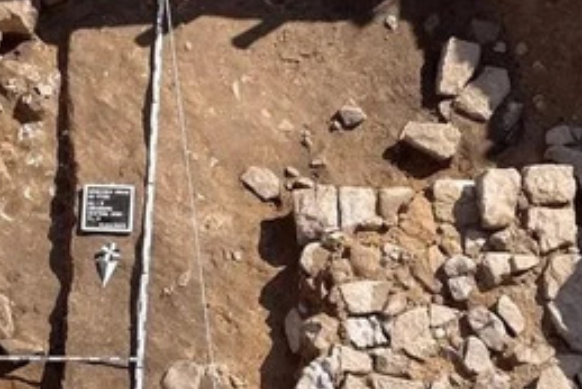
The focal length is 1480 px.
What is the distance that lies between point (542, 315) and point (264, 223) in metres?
1.66

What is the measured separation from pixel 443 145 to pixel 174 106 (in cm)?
159

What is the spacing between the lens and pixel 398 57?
903 cm

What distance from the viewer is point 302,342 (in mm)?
7931

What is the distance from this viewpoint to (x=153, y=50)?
8.83 meters

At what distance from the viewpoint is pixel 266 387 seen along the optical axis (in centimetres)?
794

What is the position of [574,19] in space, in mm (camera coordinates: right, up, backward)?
(1728, 1069, -9212)

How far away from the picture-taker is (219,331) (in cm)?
803

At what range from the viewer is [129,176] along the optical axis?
8449mm

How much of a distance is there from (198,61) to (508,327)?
2505 mm

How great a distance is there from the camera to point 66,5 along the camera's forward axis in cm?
902

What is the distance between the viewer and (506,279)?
7.98 meters

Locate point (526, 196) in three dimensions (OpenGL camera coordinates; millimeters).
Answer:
(1291, -15, -8191)

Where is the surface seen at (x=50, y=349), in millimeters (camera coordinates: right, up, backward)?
(-1325, -854, -8055)

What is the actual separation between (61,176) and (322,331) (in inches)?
73.0

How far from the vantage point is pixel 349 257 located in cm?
801

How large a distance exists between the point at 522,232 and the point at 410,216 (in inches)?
24.2

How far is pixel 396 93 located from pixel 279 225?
1.15m
